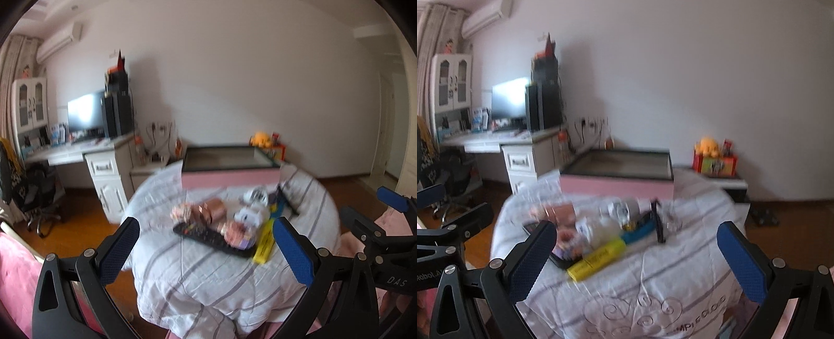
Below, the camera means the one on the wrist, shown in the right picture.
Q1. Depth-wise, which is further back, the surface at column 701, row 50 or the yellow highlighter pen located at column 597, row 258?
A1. the surface at column 701, row 50

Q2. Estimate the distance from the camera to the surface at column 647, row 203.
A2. 0.42 meters

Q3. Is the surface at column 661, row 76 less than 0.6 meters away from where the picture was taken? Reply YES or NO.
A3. NO

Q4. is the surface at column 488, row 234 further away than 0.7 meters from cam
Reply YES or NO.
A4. YES

